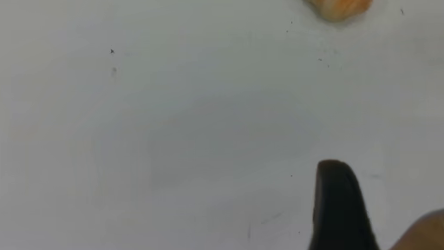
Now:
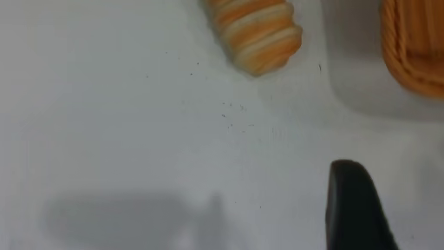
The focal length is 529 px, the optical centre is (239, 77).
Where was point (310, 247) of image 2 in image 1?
[422, 161]
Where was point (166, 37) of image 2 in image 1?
[261, 7]
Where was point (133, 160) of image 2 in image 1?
[246, 102]
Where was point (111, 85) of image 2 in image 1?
[221, 48]
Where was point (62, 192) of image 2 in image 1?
[191, 132]
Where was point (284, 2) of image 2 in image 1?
out of view
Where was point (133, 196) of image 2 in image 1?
[251, 130]
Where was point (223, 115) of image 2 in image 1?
[319, 60]
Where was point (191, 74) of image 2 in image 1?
[286, 31]
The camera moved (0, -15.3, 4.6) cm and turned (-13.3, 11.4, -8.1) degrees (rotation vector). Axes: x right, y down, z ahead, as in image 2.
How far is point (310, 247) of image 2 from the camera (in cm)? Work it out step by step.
Match in image 1: (422, 161)
Lens distortion: small
With the camera's turn undone = (422, 161) rotated by (13.3, -11.4, 8.1) degrees = (304, 53)
Shift in y = 53 − 247 = -194 px
Pixels from centre = 53 − 77 = -24 px
Depth = (focal length × move down − pixels from centre × move ahead) / shift = (529 × (-15.3) − (-24) × 4.6) / (-194) = (-8093.7 − (-110.4)) / (-194) = -7983.3 / (-194) = 41.2 cm
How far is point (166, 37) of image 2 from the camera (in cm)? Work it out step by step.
Match in image 1: (261, 7)
Lens distortion: small
With the camera's turn undone = (261, 7) rotated by (13.3, -11.4, 8.1) degrees = (173, -129)
Shift in y = -129 − 37 = -166 px
Pixels from centre = -129 − 77 = -206 px
Depth = (focal length × move down − pixels from centre × move ahead) / shift = (529 × (-15.3) − (-206) × 4.6) / (-166) = (-8093.7 − (-947.6)) / (-166) = -7146.1 / (-166) = 43.0 cm
